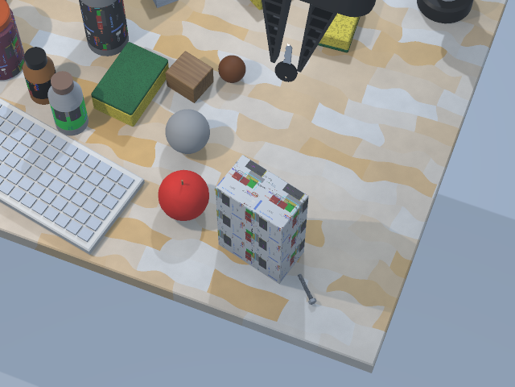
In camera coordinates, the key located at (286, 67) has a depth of 1.36 meters.
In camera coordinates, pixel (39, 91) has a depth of 1.75 meters.
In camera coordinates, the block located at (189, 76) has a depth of 1.76 meters.
